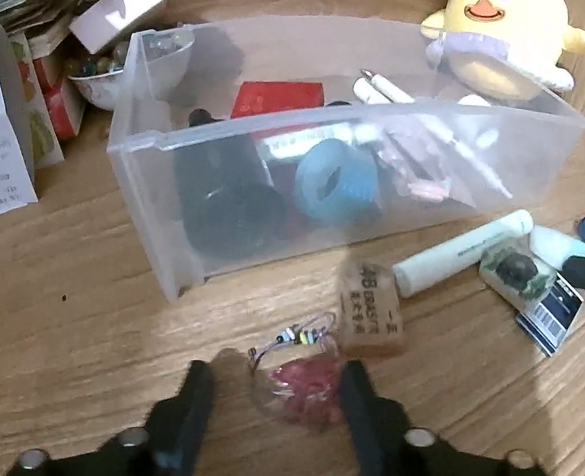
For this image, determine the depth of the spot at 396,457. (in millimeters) 65 mm
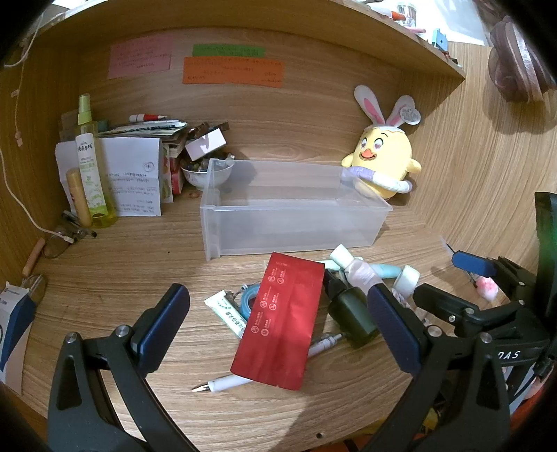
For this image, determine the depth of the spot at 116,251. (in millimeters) 240 mm
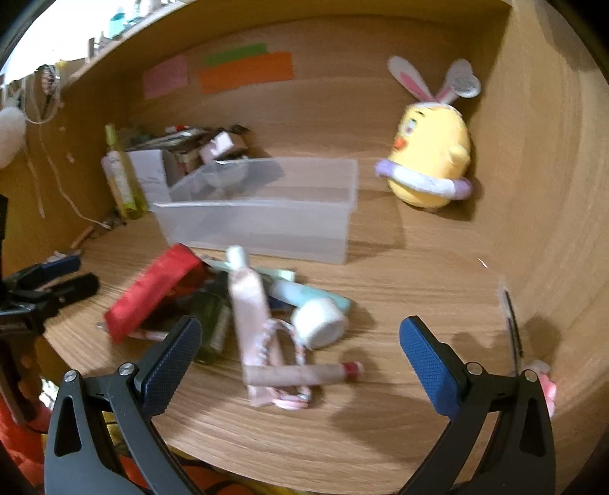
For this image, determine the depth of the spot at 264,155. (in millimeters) 476 mm
